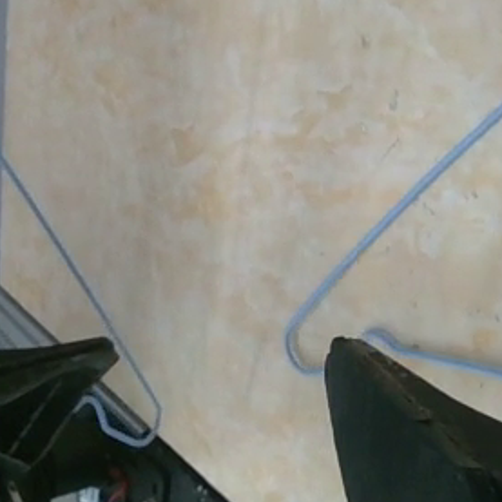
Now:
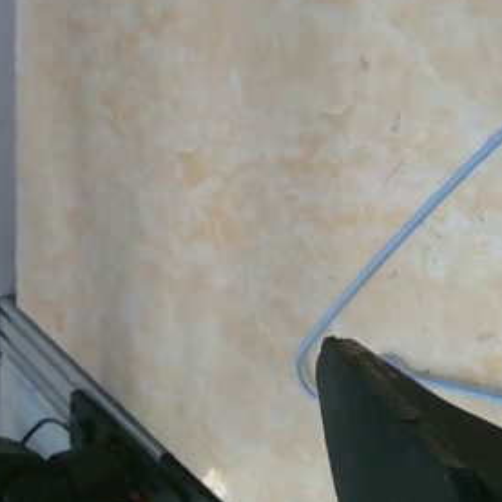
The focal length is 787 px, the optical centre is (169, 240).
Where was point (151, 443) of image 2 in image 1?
[133, 420]
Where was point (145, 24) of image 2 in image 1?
[143, 1]
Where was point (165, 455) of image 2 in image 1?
[147, 433]
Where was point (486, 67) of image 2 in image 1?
[486, 47]
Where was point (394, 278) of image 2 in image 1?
[386, 254]
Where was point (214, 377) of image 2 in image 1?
[200, 354]
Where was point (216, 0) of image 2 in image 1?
out of view
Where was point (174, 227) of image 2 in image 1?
[165, 204]
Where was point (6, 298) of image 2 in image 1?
out of view
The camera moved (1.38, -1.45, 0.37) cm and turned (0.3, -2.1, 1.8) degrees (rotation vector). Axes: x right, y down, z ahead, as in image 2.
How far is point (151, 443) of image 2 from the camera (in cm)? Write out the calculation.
In image 1: (133, 420)
Lens distortion: small
With the camera's turn undone = (133, 420) rotated by (-0.3, 2.1, -1.8) degrees = (168, 425)
Parallax in y = 425 − 443 = -18 px
Pixels from centre = 425 − 240 = 185 px
Depth = (focal length × move down − pixels from centre × move ahead) ÷ parallax = (787 × (-1.45) − 185 × 0.37) ÷ (-18) = (-1141.15 − 68.45) ÷ (-18) = -1209.6 ÷ (-18) = 67.2 cm
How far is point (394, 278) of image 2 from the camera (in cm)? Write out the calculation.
In image 1: (386, 254)
Lens distortion: small
With the camera's turn undone = (386, 254) rotated by (-0.3, 2.1, -1.8) degrees = (418, 251)
Parallax in y = 251 − 278 = -27 px
Pixels from centre = 251 − 240 = 11 px
Depth = (focal length × move down − pixels from centre × move ahead) ÷ parallax = (787 × (-1.45) − 11 × 0.37) ÷ (-27) = (-1141.15 − 4.07) ÷ (-27) = -1145.22 ÷ (-27) = 42.4 cm
